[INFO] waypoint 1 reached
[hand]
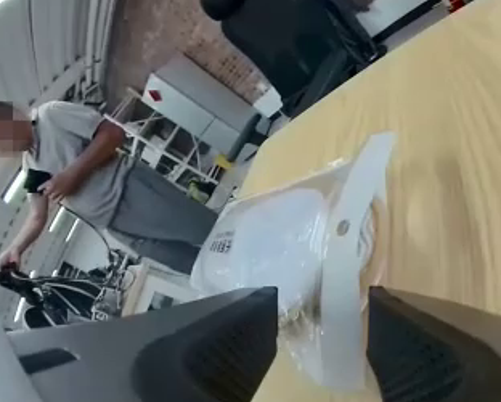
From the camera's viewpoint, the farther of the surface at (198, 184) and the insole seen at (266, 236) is the surface at (198, 184).
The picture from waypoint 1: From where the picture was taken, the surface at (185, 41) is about 254.9 cm away.
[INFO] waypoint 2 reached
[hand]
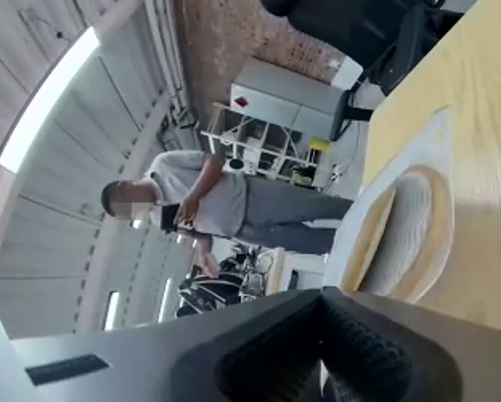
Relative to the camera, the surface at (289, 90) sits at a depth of 271.5 cm.
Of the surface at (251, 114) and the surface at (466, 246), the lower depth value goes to the surface at (466, 246).
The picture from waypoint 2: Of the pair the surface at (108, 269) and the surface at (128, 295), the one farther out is the surface at (128, 295).
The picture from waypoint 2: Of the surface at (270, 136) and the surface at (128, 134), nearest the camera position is the surface at (128, 134).
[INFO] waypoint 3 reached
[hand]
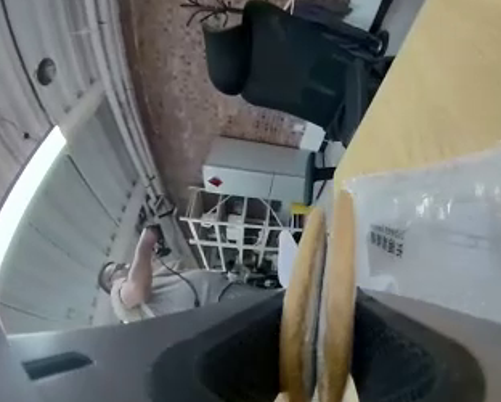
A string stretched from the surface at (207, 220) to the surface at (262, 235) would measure 95.9 cm.
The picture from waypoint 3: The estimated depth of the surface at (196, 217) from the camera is 413.0 cm.
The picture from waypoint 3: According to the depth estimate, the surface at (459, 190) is 13.9 cm from the camera.
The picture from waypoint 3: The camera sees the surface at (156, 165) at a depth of 392.2 cm.
